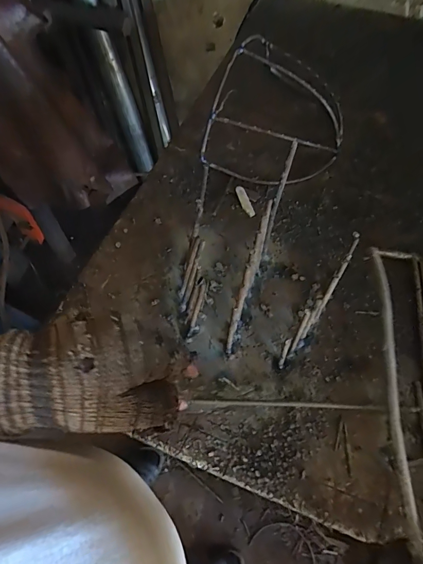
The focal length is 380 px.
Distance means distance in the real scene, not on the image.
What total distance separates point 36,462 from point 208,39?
116.4cm

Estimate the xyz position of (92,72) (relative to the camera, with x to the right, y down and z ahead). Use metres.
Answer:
(-0.348, -0.615, 1.105)

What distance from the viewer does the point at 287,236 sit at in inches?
20.30

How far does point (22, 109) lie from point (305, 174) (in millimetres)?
610

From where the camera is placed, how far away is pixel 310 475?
366mm

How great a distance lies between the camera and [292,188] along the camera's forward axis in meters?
0.556

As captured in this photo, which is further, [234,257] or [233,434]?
[234,257]

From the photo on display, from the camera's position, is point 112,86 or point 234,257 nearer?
point 234,257

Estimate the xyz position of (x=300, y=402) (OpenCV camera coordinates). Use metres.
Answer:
(0.093, 0.127, 0.396)

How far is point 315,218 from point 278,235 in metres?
0.063

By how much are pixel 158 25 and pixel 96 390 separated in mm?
1209

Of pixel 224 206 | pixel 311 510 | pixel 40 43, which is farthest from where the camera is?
pixel 40 43

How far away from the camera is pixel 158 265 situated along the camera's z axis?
477 millimetres

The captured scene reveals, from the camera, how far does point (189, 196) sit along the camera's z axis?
53.3 centimetres

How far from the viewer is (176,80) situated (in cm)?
122.6

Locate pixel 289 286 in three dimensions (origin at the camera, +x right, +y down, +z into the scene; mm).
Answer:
(98, 6, 475)

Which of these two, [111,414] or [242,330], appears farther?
[242,330]

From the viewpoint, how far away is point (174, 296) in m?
0.460

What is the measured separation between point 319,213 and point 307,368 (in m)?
0.227

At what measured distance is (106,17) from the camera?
0.944 metres

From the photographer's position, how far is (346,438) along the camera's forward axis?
385 millimetres

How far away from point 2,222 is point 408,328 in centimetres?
111.4

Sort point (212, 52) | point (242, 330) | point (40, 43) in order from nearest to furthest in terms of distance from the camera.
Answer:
point (242, 330)
point (40, 43)
point (212, 52)
